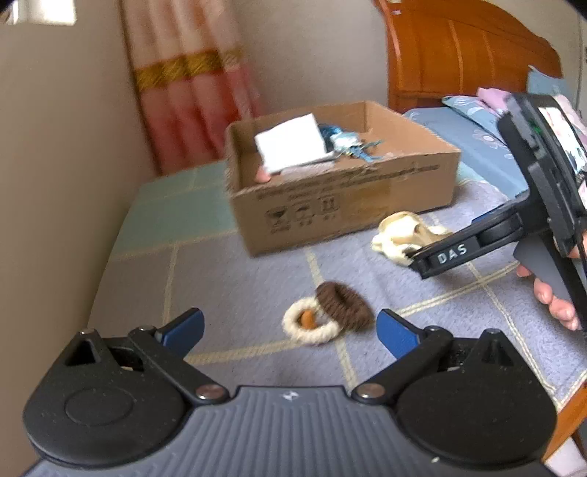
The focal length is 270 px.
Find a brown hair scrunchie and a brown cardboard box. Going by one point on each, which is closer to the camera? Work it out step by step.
Brown hair scrunchie: pixel (339, 300), depth ≈ 19.6 cm
Brown cardboard box: pixel (318, 202), depth ≈ 24.8 cm
Depths: 19.6 < 24.8
Closer: brown hair scrunchie
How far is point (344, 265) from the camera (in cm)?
25.2
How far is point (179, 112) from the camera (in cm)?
59.6
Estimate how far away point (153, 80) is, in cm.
52.8
